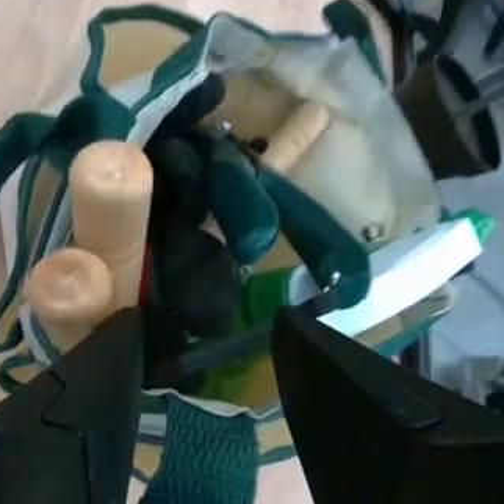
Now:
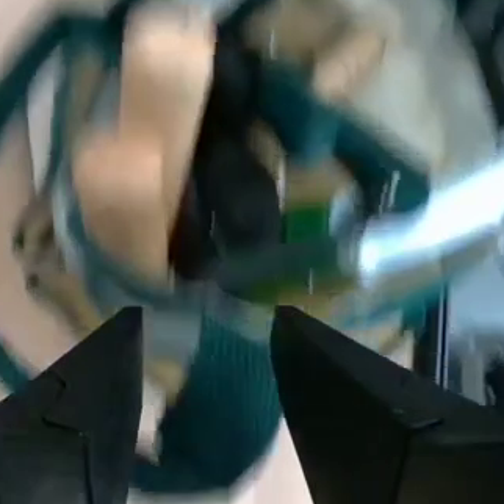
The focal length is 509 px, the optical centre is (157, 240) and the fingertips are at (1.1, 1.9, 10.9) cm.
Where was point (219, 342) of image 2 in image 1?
[190, 418]
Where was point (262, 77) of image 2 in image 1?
[211, 170]
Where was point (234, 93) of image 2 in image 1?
[188, 183]
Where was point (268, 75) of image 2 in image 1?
[217, 168]
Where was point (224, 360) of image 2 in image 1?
[196, 433]
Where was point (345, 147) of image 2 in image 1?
[293, 230]
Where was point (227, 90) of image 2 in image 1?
[181, 182]
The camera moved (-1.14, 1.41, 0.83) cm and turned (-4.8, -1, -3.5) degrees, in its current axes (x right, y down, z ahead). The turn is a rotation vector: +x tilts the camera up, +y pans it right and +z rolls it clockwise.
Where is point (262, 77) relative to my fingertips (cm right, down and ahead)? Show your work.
Match in image 1: (211, 170)
Lens distortion: small
Without the rotation = (211, 170) rotated by (4.8, 1, 3.5) degrees = (226, 130)
Parallax in y = 130 - 77 = 53 px
Pixels from centre = 130 - 240 = -110 px
Depth = (focal length · move down - pixels from centre · move ahead) / parallax = (509 · 1.41 - (-110) · 0.83) / 53 = (717.69 - (-91.3)) / 53 = 808.99 / 53 = 15.3 cm
Right of the camera = (x - centre x) · depth / focal length = (262 - 157) · 15.3 / 509 = 3.2 cm
Down from the camera = (y - centre y) · depth / focal length = (77 - 240) · 15.3 / 509 = -4.9 cm
Offset = (right, down, depth) - fingertips = (3.2, -4.9, 15.3) - (1.1, 1.9, 10.9) = (2.1, -6.8, 4.4) cm
Between the fingers? no
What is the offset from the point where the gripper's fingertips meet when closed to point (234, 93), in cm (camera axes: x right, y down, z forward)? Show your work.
Match in image 1: (188, 183)
Lens distortion: small
Without the rotation = (188, 183) rotated by (4.8, 1, 3.5) degrees = (202, 142)
Parallax in y = 142 - 93 = 49 px
Pixels from centre = 142 - 240 = -98 px
Depth = (focal length · move down - pixels from centre · move ahead) / parallax = (509 · 1.41 - (-98) · 0.83) / 49 = (717.69 - (-81.34)) / 49 = 799.03 / 49 = 16.3 cm
Right of the camera = (x - centre x) · depth / focal length = (234 - 157) · 16.3 / 509 = 2.5 cm
Down from the camera = (y - centre y) · depth / focal length = (93 - 240) · 16.3 / 509 = -4.7 cm
Offset = (right, down, depth) - fingertips = (2.5, -4.7, 16.3) - (1.1, 1.9, 10.9) = (1.4, -6.6, 5.4) cm
Between the fingers? no
